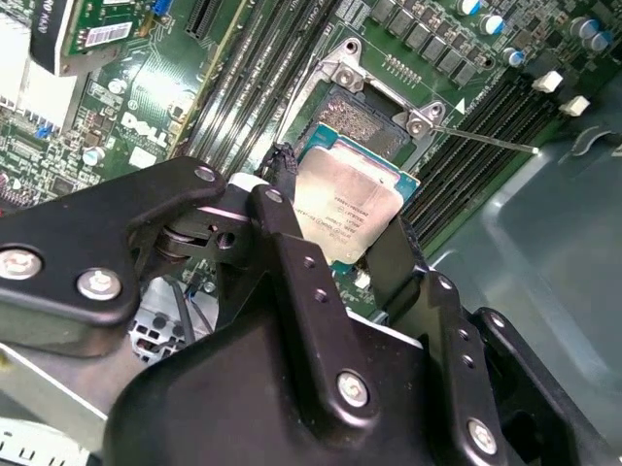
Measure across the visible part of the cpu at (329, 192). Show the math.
Actual size ≈ 4.0 cm
Edge pixels: (299, 173), (385, 227)
Size in the image = √((385 − 299)² + (227 − 173)²) = 102 px
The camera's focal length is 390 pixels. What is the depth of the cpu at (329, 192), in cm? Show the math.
Depth = focal length × actual size / size in the image = 390 × 4.0 / 102 = 15.3 cm
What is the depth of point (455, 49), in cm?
18.8
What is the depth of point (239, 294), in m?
0.10
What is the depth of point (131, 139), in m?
0.22
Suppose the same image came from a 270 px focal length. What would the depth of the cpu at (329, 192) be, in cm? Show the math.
Depth = focal length × actual size / size in the image = 270 × 4.0 / 102 = 10.6 cm
